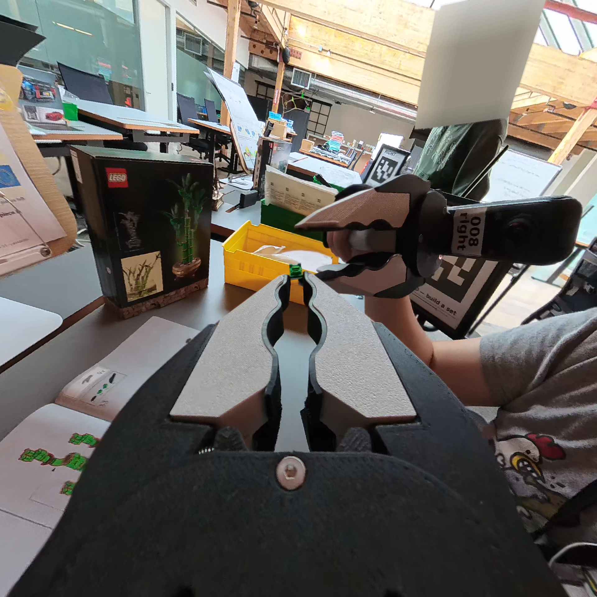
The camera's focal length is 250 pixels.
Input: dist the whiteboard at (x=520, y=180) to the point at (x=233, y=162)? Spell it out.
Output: One hundred seventy-six inches
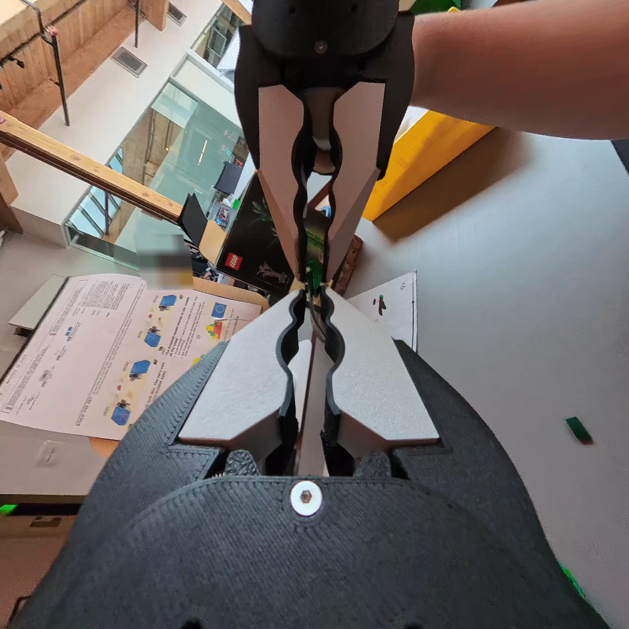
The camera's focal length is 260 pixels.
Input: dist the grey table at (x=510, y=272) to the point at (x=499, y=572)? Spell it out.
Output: Fourteen inches
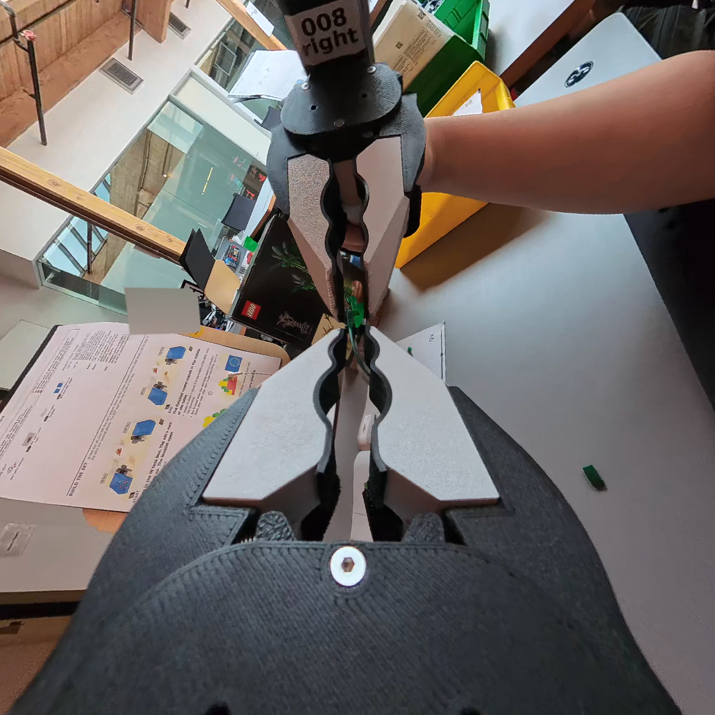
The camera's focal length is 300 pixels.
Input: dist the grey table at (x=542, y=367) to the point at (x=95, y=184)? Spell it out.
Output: Two hundred fifteen inches
